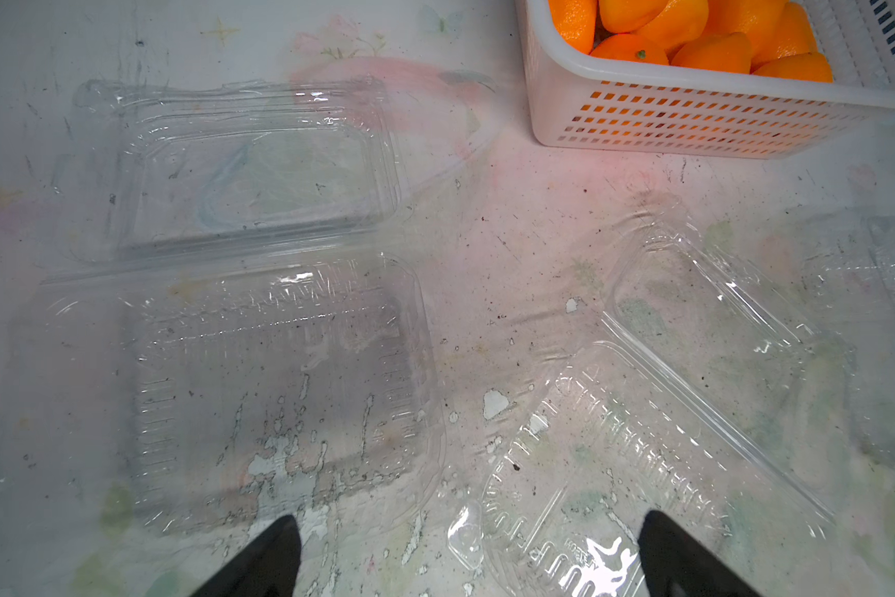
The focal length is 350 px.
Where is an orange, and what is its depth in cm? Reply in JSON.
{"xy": [720, 51], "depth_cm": 27.9}
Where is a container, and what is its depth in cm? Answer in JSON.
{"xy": [218, 381], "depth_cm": 23.2}
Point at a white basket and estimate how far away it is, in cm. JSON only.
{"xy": [600, 103], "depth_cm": 24.9}
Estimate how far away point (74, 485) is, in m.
0.207
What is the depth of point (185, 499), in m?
0.214
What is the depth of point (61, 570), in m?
0.197
